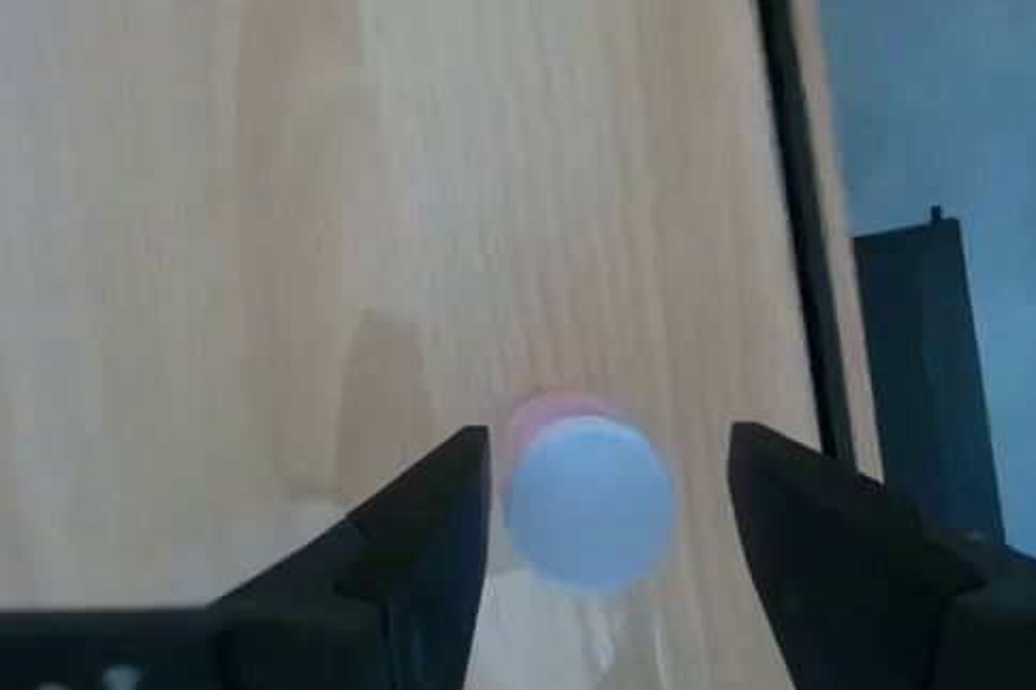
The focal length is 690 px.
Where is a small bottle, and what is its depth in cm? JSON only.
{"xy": [592, 488], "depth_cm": 10.2}
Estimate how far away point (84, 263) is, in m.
0.156
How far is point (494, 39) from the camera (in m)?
0.162
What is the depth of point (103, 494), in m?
0.158
